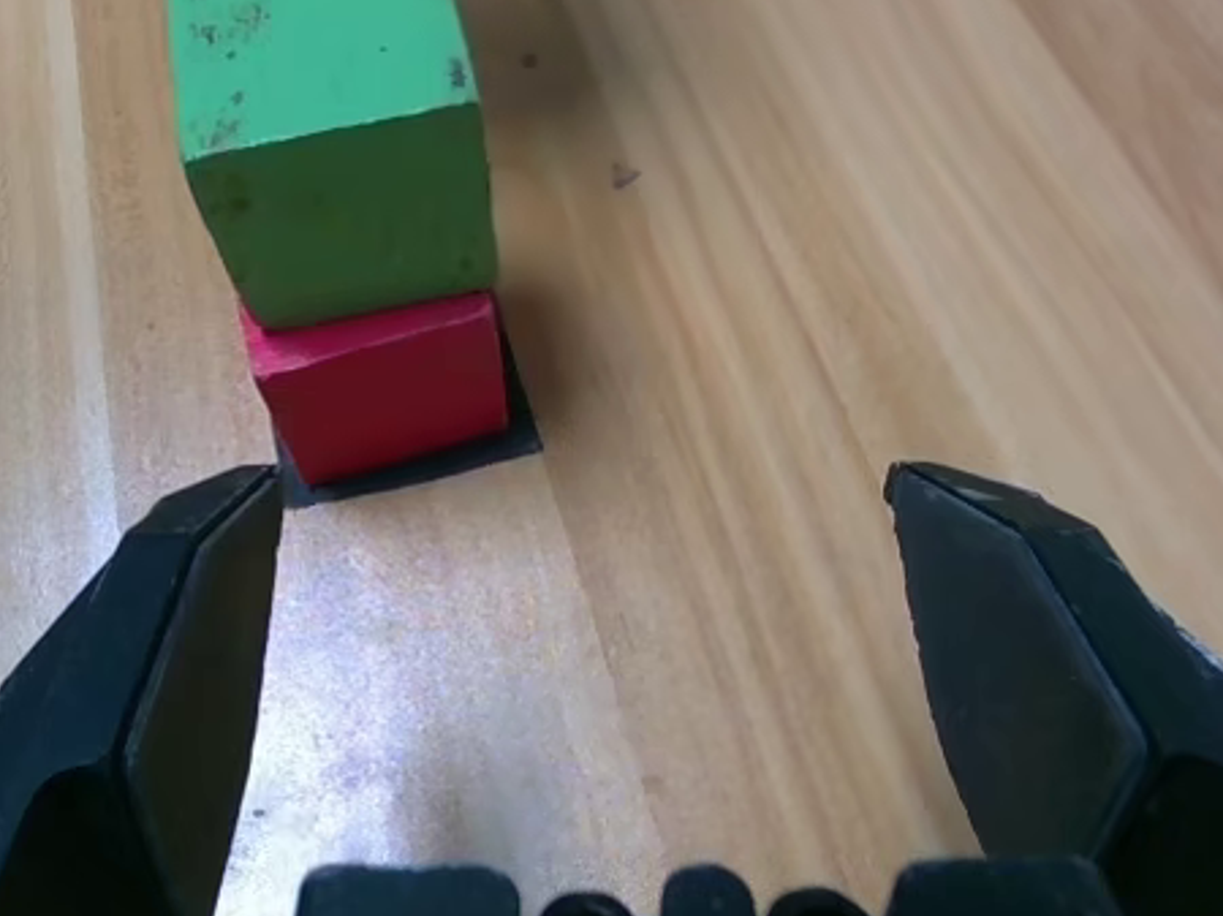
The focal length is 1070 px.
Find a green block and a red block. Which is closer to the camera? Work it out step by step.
Green block: at (330, 120), depth: about 13.8 cm
Red block: at (370, 392), depth: about 18.0 cm
Comparison: 13.8 < 18.0
Answer: green block
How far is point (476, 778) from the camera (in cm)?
17.3
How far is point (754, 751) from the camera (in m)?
0.17
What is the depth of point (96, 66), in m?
0.26
